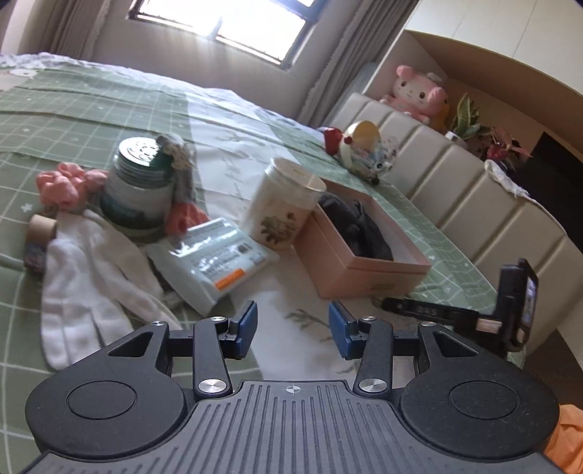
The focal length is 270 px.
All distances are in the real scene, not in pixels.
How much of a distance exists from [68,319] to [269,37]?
93.60 inches

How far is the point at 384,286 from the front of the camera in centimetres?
36.4

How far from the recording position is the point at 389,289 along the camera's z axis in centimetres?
37.8

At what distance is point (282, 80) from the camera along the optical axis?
6.582 ft

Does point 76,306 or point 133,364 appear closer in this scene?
point 133,364

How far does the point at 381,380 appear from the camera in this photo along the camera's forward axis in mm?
64

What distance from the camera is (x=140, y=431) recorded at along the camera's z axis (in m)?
0.041

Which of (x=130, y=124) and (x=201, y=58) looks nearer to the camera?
(x=130, y=124)

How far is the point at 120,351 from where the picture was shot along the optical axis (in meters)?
0.068

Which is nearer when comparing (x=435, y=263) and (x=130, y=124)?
(x=130, y=124)

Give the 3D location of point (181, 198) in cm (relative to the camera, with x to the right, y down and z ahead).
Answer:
(-11.1, -4.2, 25.7)

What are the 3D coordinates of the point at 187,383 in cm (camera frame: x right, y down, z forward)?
(-7.2, 9.8, 15.9)

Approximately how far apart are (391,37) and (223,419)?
8.957 ft

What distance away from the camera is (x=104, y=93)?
1.645 ft

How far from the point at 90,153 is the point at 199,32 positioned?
1979mm

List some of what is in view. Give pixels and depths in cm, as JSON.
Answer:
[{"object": "pink plush", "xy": [419, 91], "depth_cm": 129.3}, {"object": "wipes packet", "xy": [215, 259], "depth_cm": 25.7}, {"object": "green-lidded tin", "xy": [140, 182], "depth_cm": 22.1}, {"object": "white jar", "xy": [284, 208], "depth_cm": 30.8}, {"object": "white glove", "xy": [87, 270], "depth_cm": 17.4}, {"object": "padded headboard", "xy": [474, 190], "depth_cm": 81.1}]

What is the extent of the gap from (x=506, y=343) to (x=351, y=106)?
1.503 metres

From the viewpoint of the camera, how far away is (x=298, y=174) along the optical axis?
1.035 ft
